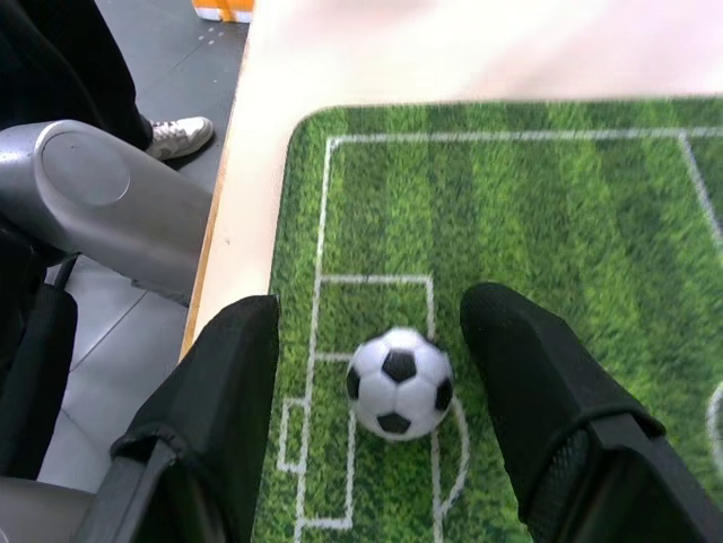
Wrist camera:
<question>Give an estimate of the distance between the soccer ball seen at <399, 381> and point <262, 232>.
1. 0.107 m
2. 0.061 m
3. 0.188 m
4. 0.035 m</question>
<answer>2</answer>
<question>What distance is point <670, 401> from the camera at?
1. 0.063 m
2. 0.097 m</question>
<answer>2</answer>
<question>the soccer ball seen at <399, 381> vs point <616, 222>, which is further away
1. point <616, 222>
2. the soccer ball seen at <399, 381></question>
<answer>1</answer>
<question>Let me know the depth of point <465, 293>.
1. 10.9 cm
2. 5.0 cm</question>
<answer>1</answer>
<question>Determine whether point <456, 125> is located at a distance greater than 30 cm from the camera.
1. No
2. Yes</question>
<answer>1</answer>
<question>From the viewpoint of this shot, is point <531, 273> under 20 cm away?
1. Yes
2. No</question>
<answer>1</answer>
